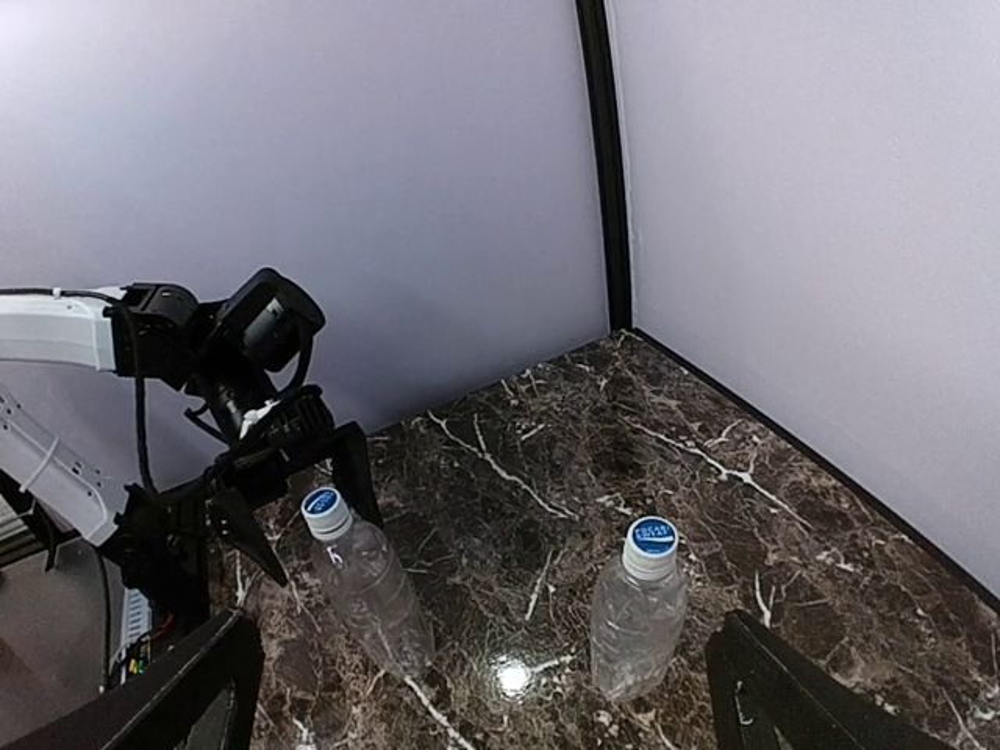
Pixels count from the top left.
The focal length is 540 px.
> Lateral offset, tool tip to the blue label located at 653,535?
Right 92 millimeters
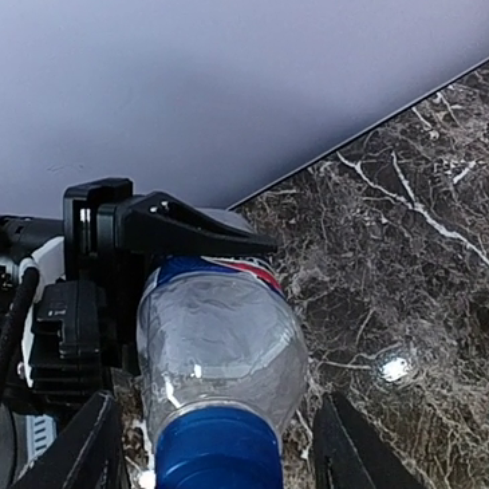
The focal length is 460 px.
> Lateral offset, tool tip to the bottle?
Right 1 millimeter
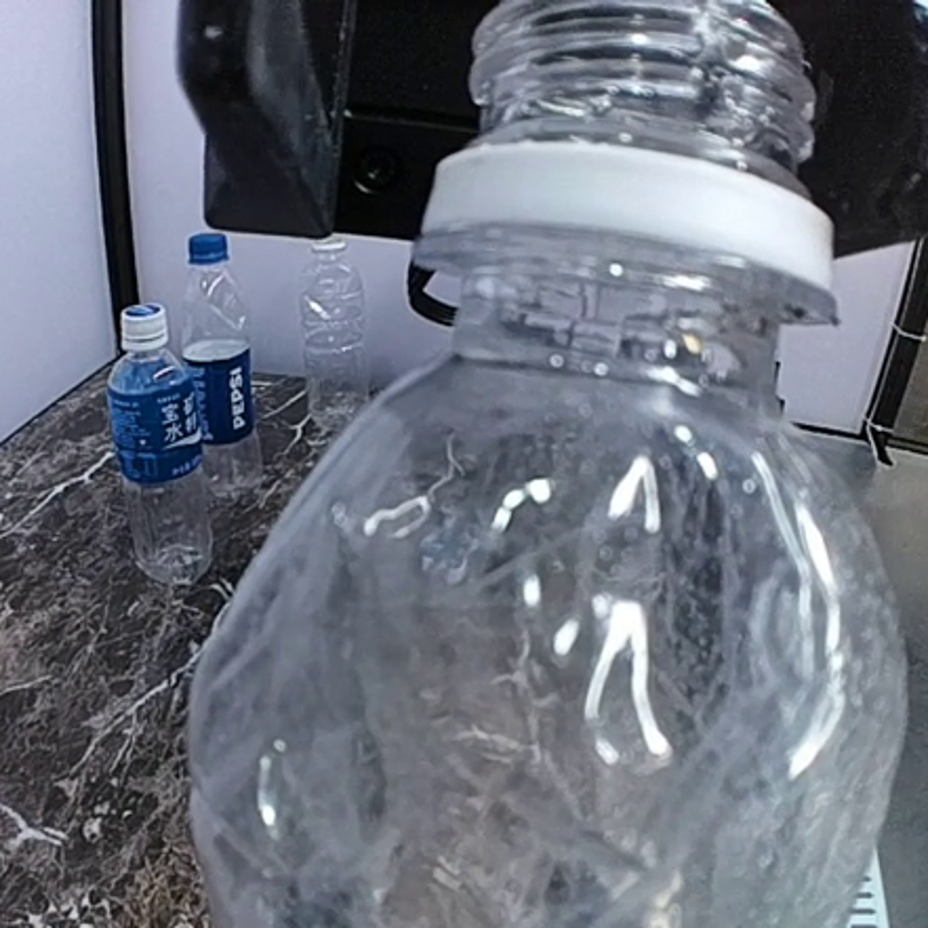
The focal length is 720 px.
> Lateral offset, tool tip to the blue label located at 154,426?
Left 189 millimeters
